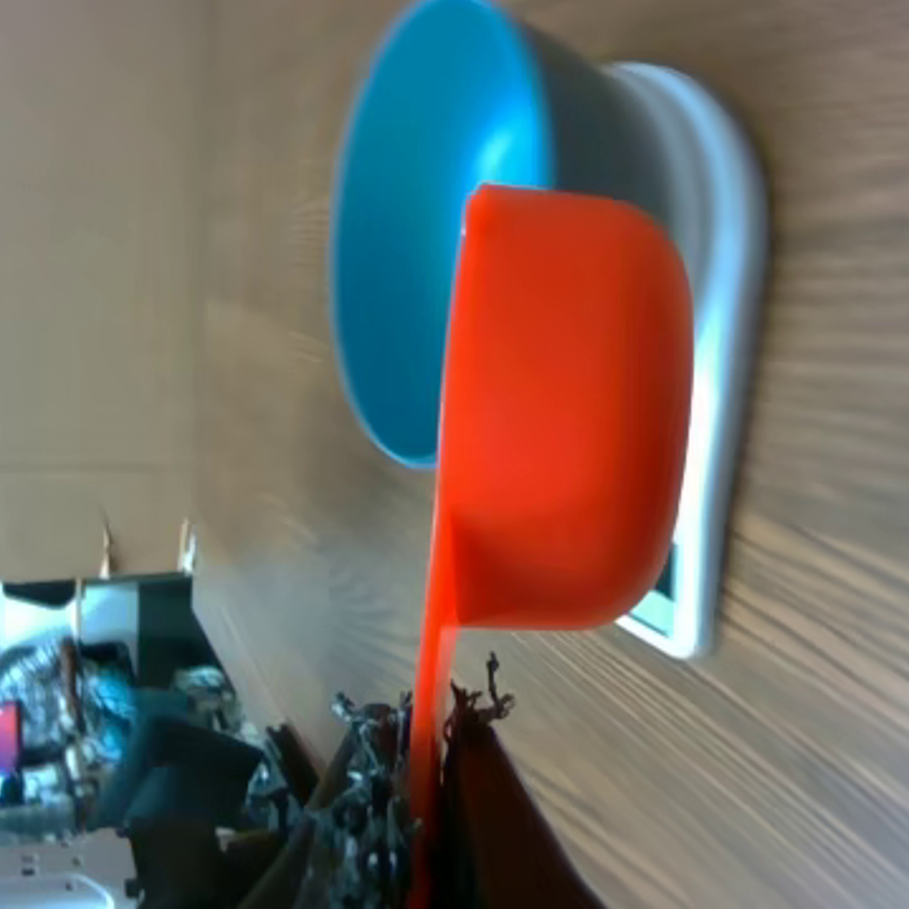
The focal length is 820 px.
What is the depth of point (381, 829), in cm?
6.5
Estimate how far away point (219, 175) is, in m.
0.951
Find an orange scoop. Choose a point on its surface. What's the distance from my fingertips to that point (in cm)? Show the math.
Where the fingertips would meet: at (442, 751), depth ≈ 9.5 cm
Orange scoop: at (565, 403), depth ≈ 8.8 cm
Forward = object depth − fingertip depth = 8.8 − 9.5 = -0.7 cm
Right of the fingertips ≈ 1.3 cm
Down from the fingertips ≈ -4.0 cm
Distance = √(forward² + right² + down²) = √((-0.7)² + 1.3² + (-4.0)²) = 4.3 cm
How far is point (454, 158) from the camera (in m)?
0.356
